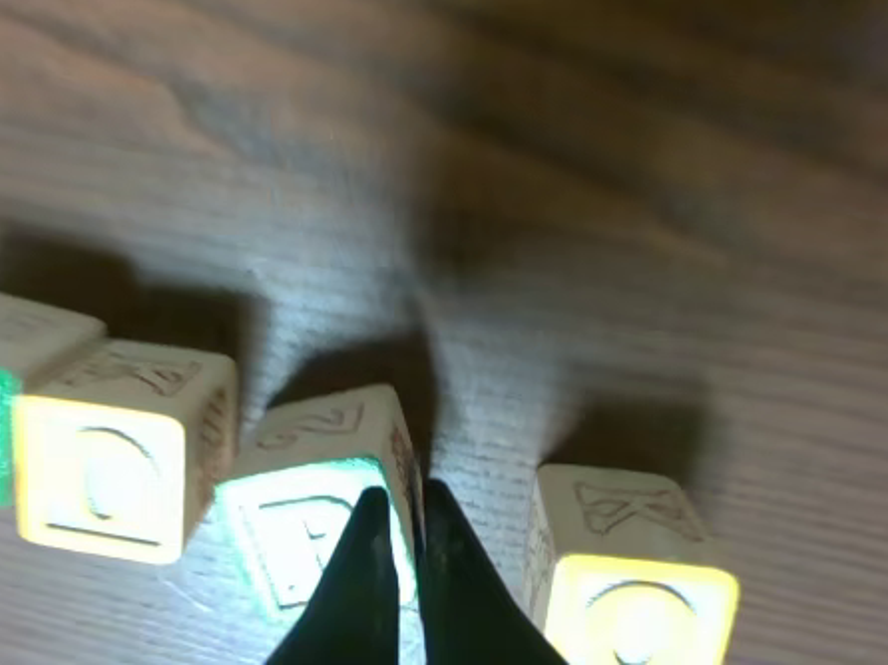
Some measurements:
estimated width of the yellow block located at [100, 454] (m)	0.031
